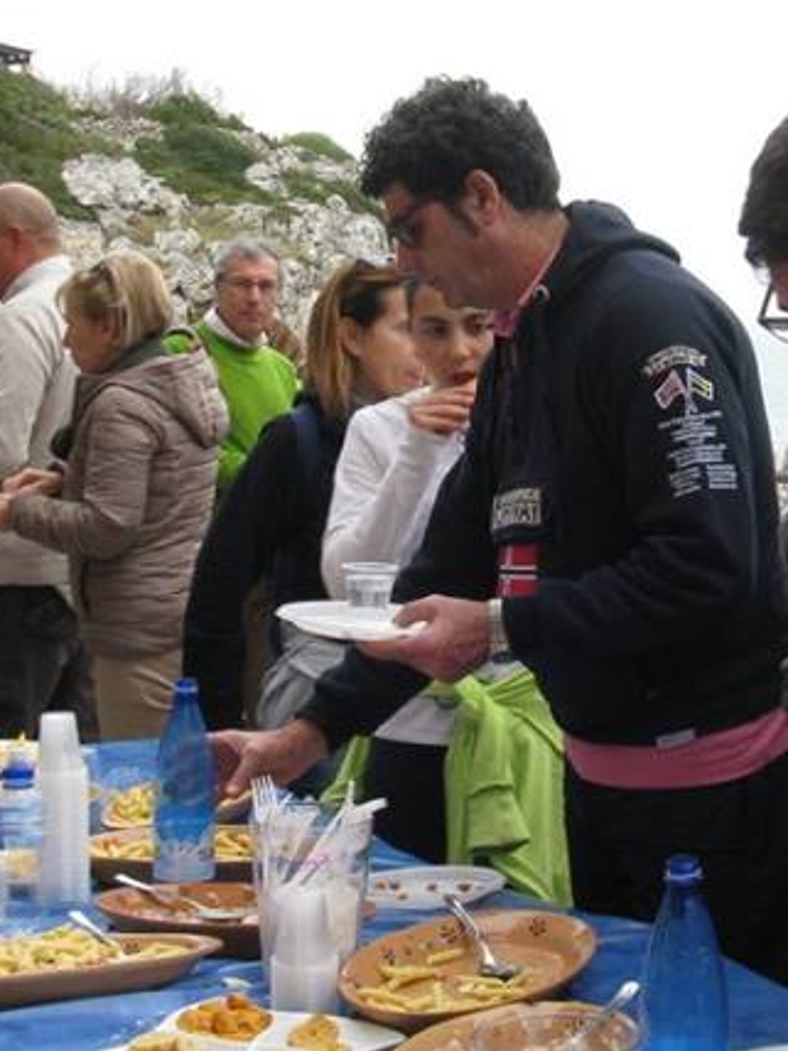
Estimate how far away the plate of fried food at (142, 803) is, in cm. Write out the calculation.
Edges: (102, 807), (249, 802)
Actual size ≈ 30.3 cm
Size in the image = √((249 − 102)² + (807 − 802)²) = 147 px
Focal length ≈ 1810 px
Distance = focal length × actual size / size in the image = 1810 × 30.3 / 147 = 373.1 cm
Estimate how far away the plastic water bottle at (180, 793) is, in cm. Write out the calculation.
Edges: (185, 678), (184, 883)
Actual size ≈ 35.5 cm
Size in the image = √((185 − 184)² + (883 − 678)²) = 205 px
Distance = focal length × actual size / size in the image = 1810 × 35.5 / 205 = 313.4 cm
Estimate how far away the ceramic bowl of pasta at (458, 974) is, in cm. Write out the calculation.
Edges: (339, 995), (593, 929)
Actual size ≈ 38.0 cm
Size in the image = √((593 − 339)² + (995 − 929)²) = 262 px
Distance = focal length × actual size / size in the image = 1810 × 38.0 / 262 = 262.5 cm
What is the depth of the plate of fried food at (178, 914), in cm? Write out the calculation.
Edges: (98, 909), (258, 910)
Actual size ≈ 26.5 cm
Size in the image = √((258 − 98)² + (910 − 909)²) = 160 px
Distance = focal length × actual size / size in the image = 1810 × 26.5 / 160 = 299.8 cm
